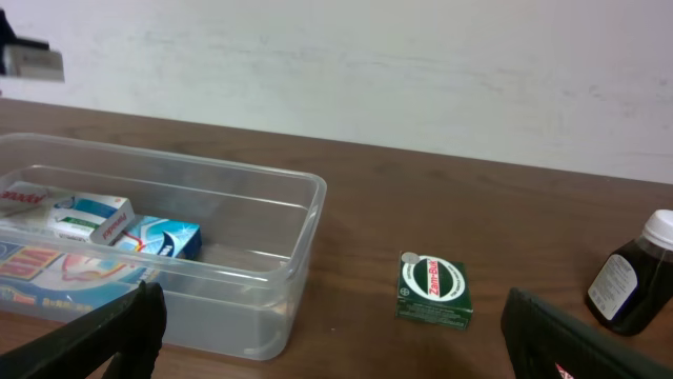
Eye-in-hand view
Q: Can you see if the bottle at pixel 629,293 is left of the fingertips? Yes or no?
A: no
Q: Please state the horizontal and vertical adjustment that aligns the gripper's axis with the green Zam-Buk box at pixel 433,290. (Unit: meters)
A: 0.09 meters to the right, 0.13 meters down
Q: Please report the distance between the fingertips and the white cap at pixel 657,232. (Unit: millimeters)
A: ~308 millimeters
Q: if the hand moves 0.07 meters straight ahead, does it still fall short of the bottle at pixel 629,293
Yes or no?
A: yes
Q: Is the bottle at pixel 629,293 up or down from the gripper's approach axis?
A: down
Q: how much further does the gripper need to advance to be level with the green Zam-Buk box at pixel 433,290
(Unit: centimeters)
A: ~16 centimeters
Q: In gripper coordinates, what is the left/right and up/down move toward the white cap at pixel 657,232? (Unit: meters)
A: 0.25 meters to the right, 0.07 meters down
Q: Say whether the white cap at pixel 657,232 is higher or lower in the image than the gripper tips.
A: higher
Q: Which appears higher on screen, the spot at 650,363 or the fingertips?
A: the fingertips
